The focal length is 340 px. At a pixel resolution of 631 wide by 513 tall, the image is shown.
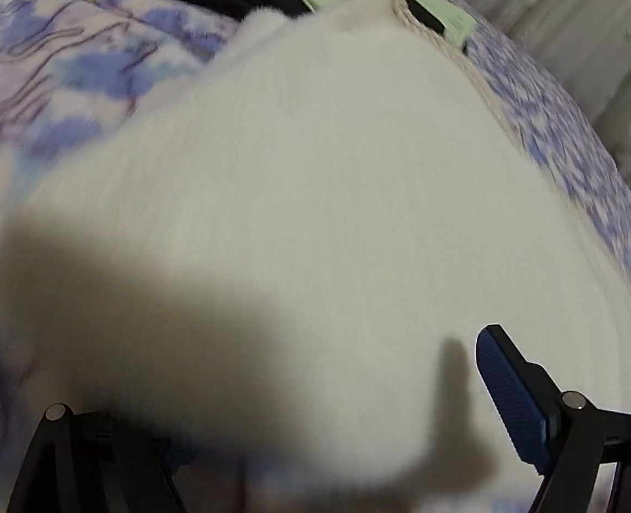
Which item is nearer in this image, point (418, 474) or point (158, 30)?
point (418, 474)

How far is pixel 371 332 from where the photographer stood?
0.354ft

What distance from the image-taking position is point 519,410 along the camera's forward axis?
0.071 metres

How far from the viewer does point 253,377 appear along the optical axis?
8.7cm

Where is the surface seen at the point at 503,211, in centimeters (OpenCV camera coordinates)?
(11.1, -2.6, 17.7)

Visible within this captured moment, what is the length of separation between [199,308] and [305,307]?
32 millimetres

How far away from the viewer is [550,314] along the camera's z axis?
0.158 metres

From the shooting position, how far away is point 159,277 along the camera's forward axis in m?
0.087

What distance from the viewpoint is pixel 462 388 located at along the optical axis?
4.39 inches

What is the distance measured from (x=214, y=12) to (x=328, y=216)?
0.195m

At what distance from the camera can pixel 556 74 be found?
0.898 m

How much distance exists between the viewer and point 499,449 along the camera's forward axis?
4.11 inches

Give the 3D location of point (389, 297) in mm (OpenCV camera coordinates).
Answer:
(26, 15, 117)

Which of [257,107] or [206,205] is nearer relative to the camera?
[206,205]

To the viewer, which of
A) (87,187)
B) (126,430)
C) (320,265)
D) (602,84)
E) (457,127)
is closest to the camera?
(126,430)

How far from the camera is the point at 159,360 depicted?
0.260ft

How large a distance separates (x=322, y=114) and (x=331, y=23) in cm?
9.2

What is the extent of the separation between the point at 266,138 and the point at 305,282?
0.188ft

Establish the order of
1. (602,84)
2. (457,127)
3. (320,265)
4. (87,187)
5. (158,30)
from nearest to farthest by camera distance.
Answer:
(87,187) < (320,265) < (158,30) < (457,127) < (602,84)

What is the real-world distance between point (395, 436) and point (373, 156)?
0.377ft

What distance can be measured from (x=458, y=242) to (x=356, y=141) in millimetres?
66

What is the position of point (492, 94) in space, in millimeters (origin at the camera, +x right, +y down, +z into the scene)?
(160, -150, 254)

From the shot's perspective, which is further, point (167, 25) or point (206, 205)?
point (167, 25)
